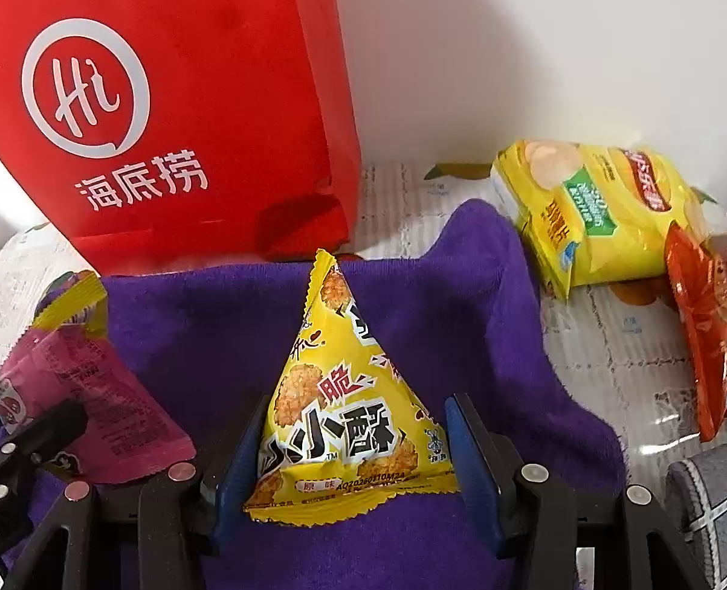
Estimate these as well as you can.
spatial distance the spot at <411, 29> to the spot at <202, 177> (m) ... 0.171
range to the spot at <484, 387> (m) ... 0.171
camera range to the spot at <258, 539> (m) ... 0.143
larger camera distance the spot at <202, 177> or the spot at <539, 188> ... spot at <539, 188>
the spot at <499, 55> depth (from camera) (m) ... 0.214
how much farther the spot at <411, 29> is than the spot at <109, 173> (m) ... 0.042
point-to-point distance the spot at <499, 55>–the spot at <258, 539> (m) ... 0.333
